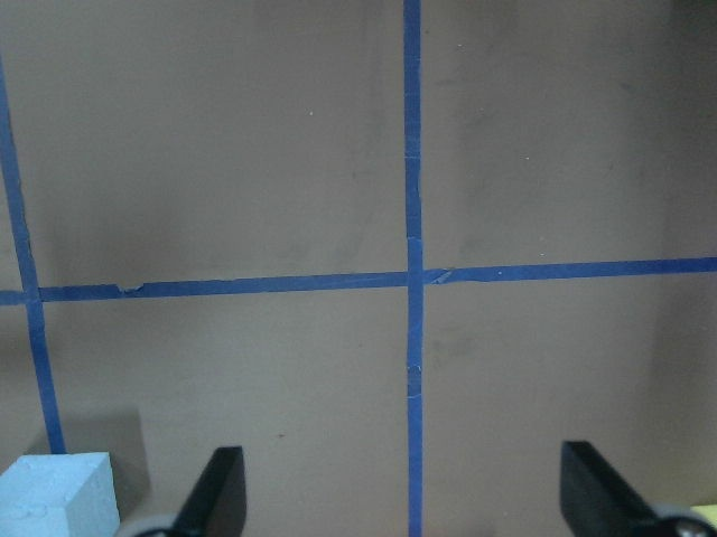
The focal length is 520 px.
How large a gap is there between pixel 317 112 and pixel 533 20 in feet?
0.450

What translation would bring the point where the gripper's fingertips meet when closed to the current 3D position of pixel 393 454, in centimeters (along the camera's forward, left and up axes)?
(20.7, -1.1, -7.4)

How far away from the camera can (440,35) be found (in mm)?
304

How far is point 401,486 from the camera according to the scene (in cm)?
37.3

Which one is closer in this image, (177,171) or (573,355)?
(177,171)

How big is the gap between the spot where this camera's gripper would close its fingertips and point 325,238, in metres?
0.189

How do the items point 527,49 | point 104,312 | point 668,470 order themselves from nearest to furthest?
point 527,49
point 104,312
point 668,470

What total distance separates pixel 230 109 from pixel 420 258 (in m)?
0.148

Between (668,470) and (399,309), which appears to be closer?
(399,309)

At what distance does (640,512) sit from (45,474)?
0.360 meters

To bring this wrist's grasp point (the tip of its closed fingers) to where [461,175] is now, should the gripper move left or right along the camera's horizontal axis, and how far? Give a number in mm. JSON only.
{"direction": "right", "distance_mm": 50}

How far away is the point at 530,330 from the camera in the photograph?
0.349 metres

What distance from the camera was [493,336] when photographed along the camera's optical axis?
349 mm

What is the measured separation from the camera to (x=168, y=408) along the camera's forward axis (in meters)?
0.353

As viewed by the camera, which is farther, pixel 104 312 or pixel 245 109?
pixel 104 312

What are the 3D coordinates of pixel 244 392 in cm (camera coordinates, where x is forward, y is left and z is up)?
(35.2, 7.8, -8.4)

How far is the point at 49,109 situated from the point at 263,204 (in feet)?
0.445

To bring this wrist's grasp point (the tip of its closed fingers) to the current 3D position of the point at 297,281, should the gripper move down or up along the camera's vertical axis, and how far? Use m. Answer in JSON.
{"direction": "up", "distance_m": 0.049}

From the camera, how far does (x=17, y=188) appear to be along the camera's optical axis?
0.316 metres

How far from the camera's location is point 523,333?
34.9 centimetres

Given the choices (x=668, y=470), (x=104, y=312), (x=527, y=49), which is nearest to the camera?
(x=527, y=49)

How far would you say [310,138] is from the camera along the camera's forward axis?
1.034 feet

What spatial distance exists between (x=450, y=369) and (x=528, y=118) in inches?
6.68

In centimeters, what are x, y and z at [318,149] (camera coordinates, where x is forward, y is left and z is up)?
(31.7, 2.6, 7.3)

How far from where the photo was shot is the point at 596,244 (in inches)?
13.26

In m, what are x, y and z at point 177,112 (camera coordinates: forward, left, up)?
(0.309, 0.109, 0.093)

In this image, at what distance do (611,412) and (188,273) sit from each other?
303mm
